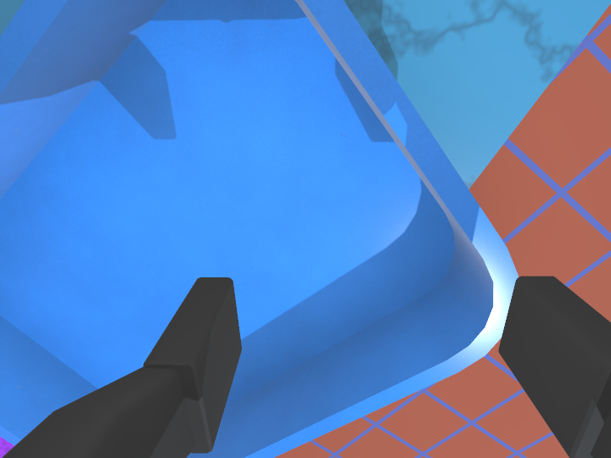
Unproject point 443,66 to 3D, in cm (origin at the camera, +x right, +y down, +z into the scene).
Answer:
(4.9, -5.7, 11.9)

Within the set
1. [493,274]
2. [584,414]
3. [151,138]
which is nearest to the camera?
[584,414]

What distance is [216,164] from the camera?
13.7cm

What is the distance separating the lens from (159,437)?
0.185 feet

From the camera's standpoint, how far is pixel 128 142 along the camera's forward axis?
136 mm

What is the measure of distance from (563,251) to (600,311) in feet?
0.128

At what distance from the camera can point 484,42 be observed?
115 mm

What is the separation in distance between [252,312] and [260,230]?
4.5 cm

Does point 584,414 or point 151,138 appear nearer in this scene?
point 584,414

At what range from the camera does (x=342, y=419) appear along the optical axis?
0.445ft

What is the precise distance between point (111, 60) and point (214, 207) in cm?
6.4

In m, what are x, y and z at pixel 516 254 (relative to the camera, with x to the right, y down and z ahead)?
(0.092, 0.011, 0.147)

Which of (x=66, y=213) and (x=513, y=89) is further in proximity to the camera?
(x=66, y=213)

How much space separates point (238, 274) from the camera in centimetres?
15.7

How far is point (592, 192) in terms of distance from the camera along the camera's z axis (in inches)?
5.26

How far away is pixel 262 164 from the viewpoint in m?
0.135

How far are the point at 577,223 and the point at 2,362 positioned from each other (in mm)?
274
